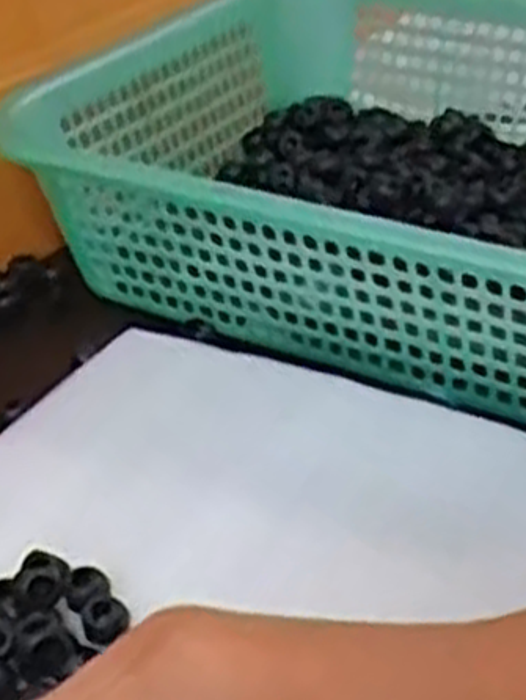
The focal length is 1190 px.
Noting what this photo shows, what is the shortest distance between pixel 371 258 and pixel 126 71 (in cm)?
24.2

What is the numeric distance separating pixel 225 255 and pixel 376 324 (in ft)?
0.26

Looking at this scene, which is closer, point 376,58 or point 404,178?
point 404,178

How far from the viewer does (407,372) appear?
544 millimetres

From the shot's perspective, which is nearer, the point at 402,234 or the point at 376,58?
the point at 402,234

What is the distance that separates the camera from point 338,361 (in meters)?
0.57

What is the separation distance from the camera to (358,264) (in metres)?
0.51

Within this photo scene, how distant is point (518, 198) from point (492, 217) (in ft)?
0.07

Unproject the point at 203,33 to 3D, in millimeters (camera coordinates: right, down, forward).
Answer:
(-34, -184, 740)

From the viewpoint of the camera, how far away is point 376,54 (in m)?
0.79

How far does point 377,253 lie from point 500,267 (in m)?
0.07

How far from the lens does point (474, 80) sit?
76.3 centimetres

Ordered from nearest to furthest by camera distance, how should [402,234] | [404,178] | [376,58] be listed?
[402,234]
[404,178]
[376,58]

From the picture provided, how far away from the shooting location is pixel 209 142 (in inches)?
29.57

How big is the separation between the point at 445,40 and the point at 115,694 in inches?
25.19

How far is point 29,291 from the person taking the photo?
0.68 m

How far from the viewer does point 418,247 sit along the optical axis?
47.1cm

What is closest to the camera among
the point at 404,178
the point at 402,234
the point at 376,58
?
the point at 402,234

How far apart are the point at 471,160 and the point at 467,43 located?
9.2cm

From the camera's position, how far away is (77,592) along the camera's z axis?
0.43 metres

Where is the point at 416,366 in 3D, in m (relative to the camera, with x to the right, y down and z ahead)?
(0.069, 0.008, 0.536)

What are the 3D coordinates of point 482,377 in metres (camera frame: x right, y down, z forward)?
(0.096, 0.012, 0.515)
